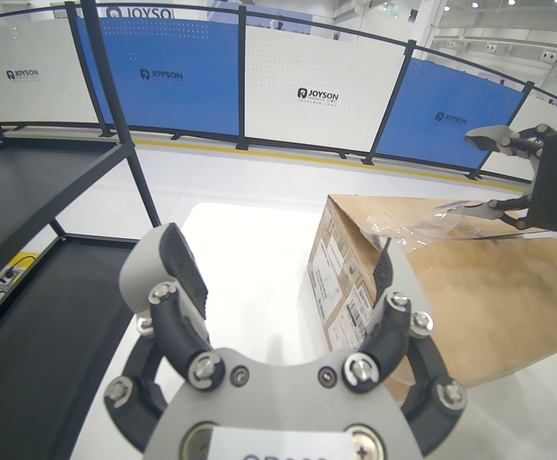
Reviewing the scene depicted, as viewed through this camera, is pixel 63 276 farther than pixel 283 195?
No

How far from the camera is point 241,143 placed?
2.349 m

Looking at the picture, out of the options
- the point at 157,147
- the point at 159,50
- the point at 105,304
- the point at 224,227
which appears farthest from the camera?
the point at 157,147

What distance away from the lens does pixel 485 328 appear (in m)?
0.165

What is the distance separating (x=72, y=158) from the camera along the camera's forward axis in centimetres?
42.7

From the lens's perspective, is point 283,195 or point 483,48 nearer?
point 283,195

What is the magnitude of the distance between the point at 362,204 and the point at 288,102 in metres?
2.207

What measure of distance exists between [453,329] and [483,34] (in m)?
4.639

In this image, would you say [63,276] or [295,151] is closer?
[63,276]

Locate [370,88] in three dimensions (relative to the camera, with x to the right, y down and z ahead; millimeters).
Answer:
(852, -1399, 1995)

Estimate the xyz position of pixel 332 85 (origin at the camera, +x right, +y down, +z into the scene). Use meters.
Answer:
(0.472, -1.407, 1.978)

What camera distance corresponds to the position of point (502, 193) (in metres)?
2.429

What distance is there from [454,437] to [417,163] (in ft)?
9.672

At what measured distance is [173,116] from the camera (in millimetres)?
2131

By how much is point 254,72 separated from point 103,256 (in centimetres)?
202.6

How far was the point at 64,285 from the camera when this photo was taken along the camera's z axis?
0.554 metres

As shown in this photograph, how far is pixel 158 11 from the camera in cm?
154.1

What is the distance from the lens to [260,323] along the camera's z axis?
0.318 meters

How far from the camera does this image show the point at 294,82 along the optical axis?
1960 millimetres

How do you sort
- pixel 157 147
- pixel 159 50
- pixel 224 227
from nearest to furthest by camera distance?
pixel 224 227 → pixel 159 50 → pixel 157 147

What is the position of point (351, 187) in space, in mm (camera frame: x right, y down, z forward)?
(659, -406, 2001)

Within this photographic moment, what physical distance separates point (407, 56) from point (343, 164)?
1116 mm

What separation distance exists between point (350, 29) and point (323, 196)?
147.6 centimetres
